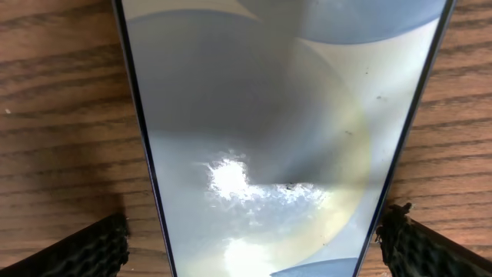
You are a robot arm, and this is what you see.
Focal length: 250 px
For the fingers to line up with the phone at [277, 115], the hand should shift 0.9 centimeters to the right.
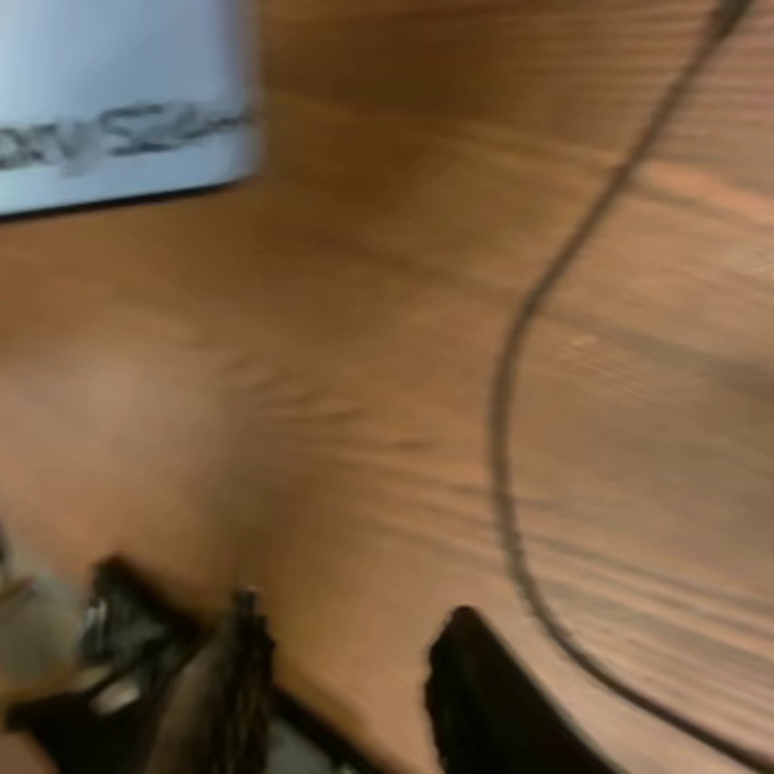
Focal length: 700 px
For the fingers to line up with the phone at [13, 97], the hand should shift 5.9 centimeters to the left.
